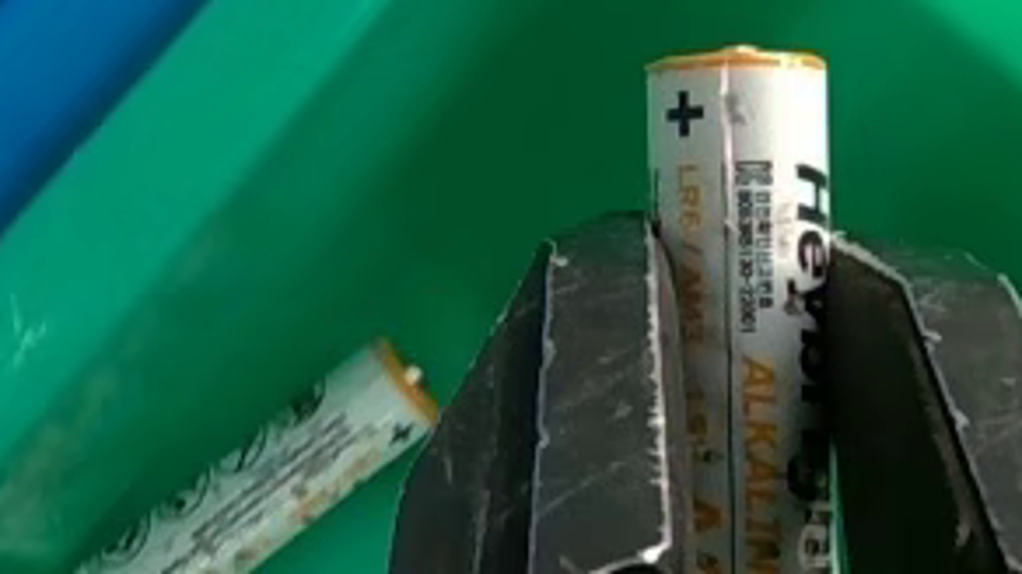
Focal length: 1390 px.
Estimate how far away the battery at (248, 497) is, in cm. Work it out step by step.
True size ~ 1.3 cm
Edge pixels: (221, 462), (284, 542)
Size in pixels = sqrt((284 - 221)**2 + (542 - 462)**2) = 102 px
Distance from the camera = focal length * true size / size in pixels = 1390 * 1.3 / 102 = 17.7 cm
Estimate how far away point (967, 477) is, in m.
0.071
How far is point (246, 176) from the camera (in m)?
0.109
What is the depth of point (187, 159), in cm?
10.7
